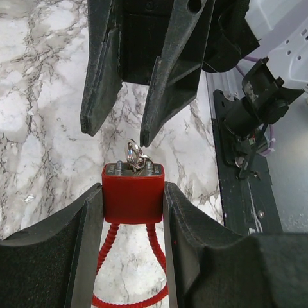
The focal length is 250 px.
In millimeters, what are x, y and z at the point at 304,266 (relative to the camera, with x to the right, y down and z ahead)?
(19, 14, 31)

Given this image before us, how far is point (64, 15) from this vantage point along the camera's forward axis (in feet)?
1.546

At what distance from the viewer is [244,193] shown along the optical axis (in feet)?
1.447

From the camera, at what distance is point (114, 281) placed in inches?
10.72

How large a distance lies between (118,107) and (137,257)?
23.1cm

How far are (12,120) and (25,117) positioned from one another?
1.7cm

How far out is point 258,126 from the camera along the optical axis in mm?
475

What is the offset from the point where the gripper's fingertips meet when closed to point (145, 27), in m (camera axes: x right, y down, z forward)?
(0.006, -0.108, 0.026)

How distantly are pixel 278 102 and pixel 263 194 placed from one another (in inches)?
6.49

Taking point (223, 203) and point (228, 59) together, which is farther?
point (223, 203)

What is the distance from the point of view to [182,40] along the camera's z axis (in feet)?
0.454

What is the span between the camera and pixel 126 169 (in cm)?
13.6

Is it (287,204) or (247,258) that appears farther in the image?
(287,204)

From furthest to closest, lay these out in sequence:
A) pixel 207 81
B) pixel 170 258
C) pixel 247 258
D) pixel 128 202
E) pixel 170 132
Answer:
pixel 207 81
pixel 170 132
pixel 128 202
pixel 170 258
pixel 247 258

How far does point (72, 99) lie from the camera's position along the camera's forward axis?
0.377 m

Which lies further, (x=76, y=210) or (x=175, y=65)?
(x=175, y=65)

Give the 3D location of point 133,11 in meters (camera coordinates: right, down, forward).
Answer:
(-0.014, -0.096, 0.170)

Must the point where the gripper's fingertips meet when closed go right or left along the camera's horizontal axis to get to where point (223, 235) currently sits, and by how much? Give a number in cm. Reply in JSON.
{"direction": "right", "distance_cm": 3.2}

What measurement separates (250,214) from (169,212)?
14.20 inches

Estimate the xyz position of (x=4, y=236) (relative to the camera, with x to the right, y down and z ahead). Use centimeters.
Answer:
(-15.1, 8.3, 24.6)

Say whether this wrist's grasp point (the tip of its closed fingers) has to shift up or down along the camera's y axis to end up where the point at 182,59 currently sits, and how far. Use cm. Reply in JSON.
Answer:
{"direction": "up", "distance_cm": 8.5}

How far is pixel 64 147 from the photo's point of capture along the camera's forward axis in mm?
328

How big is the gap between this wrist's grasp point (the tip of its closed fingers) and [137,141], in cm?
24.8

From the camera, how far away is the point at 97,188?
0.424ft

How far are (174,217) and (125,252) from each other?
0.225 meters

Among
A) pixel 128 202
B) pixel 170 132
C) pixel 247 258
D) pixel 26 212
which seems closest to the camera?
pixel 247 258

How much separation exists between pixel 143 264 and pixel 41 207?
0.448ft
